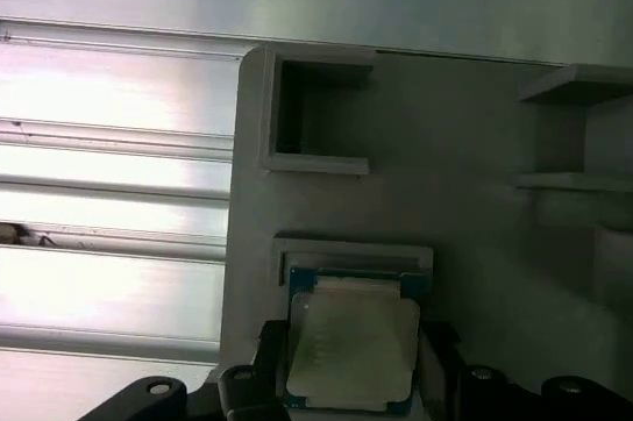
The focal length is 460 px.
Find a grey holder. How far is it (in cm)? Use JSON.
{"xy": [607, 120], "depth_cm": 16.1}
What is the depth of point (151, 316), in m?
0.179
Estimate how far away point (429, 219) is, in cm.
17.5
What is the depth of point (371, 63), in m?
0.140
